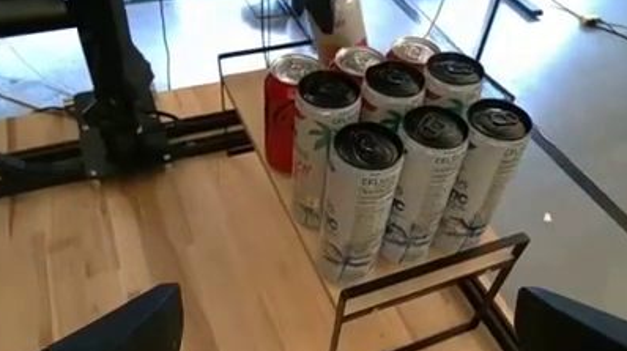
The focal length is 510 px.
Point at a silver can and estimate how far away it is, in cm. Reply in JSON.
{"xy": [393, 85], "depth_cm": 45.1}
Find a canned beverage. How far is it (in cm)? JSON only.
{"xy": [364, 156], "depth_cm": 38.5}
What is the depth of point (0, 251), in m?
0.666
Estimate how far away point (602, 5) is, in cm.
319.3
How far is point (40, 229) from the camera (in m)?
0.694
